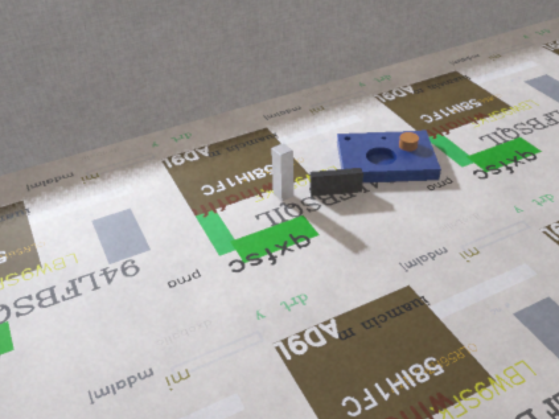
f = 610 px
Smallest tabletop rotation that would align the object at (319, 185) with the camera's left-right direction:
6 degrees
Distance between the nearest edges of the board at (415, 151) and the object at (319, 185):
0.6 centimeters
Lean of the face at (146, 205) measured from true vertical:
90 degrees
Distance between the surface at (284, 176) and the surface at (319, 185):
4.1 centimeters
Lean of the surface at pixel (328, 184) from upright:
0 degrees
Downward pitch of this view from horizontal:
41 degrees
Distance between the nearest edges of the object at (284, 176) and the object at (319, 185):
1.8 centimeters
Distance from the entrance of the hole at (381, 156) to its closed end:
1.0 centimeters
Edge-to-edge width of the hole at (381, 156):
3.5 centimeters
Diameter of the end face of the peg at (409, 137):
2.1 centimeters
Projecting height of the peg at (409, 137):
1.2 centimeters
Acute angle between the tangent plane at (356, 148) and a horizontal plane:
0 degrees
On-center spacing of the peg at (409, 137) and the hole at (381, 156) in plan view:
3.8 centimeters
